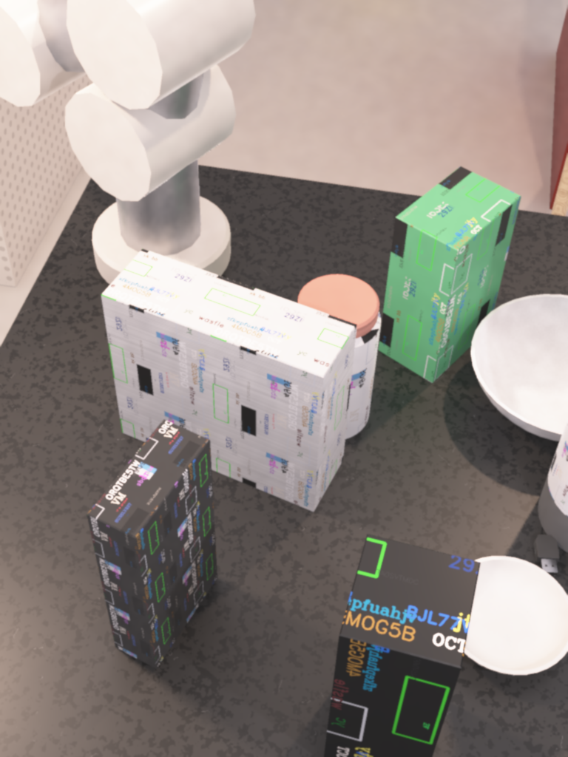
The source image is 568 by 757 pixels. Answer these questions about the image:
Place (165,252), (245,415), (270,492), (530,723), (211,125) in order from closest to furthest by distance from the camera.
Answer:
(530,723), (245,415), (270,492), (211,125), (165,252)

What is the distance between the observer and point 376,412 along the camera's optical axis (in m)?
0.925

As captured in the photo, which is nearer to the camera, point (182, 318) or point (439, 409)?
point (182, 318)

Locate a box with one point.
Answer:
(399, 650)

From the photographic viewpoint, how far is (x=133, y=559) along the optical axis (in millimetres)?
648

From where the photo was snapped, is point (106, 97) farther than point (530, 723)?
Yes

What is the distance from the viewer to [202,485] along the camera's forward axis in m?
0.697

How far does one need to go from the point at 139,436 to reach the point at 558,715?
40.7 cm

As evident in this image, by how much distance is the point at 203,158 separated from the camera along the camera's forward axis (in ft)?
8.125

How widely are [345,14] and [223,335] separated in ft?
7.974

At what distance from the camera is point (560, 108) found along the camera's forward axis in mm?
2490

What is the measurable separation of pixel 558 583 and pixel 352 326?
25.2cm

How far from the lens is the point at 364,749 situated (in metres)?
0.677

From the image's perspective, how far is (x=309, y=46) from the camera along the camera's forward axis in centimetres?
282.6

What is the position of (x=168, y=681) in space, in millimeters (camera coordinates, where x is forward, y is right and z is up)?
(750, -85, -222)

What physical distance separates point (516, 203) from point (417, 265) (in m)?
0.101

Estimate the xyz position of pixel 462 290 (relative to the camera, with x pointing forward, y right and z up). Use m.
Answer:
(0.886, 0.154, 0.076)

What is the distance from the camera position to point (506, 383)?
94.4 centimetres
